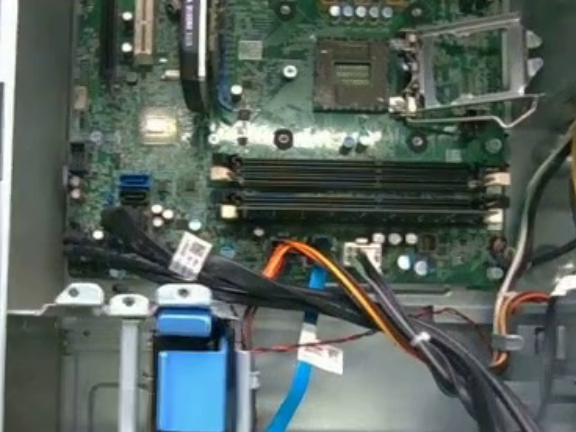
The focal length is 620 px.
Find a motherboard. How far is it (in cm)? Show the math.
Position in the image: (255, 102)
Opposite edges: (72, 89), (496, 96)
Size in the image = sqrt((496 - 72)^2 + (96 - 89)^2) = 424 px
Actual size ≈ 23.2 cm
Depth = focal length * actual size / size in the image = 620 * 23.2 / 424 = 33.9 cm
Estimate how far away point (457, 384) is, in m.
0.277
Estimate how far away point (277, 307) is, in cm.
28.8
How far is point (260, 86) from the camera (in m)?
0.351
